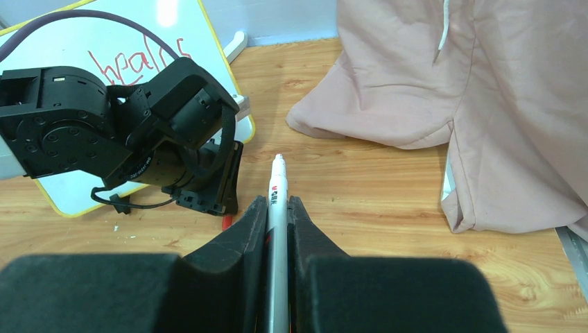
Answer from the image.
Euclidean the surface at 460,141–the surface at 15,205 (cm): 77.1
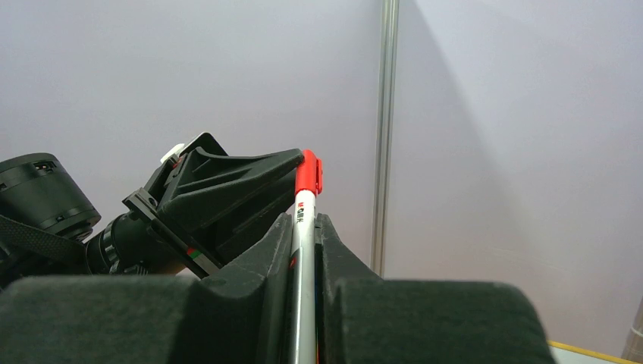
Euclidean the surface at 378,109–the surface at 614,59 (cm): 48.4
